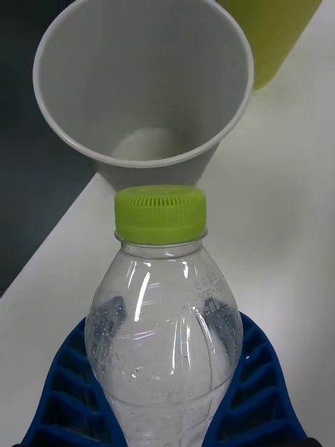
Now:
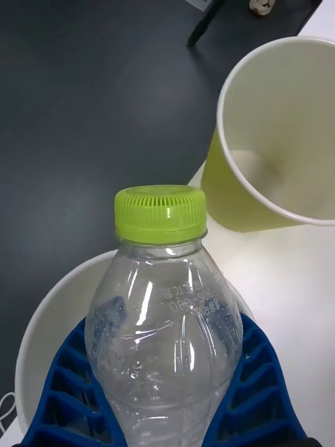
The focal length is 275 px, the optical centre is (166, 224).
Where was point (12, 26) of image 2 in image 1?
out of view
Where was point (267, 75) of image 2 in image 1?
out of view
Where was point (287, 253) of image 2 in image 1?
[287, 108]
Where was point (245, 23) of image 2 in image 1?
out of view
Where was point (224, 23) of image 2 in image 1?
out of view
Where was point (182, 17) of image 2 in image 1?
out of view
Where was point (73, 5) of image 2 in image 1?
out of view
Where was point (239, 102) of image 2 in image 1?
out of view
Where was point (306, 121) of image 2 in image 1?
out of view
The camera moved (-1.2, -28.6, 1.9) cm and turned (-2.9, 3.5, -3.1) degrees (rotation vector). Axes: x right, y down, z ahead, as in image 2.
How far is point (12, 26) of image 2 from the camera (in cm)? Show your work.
Same point in image 1: out of view, so can't triangulate
Depth ≈ 109.9 cm
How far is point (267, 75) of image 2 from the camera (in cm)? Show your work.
Same point in image 1: out of view, so can't triangulate
Depth ≈ 31.8 cm
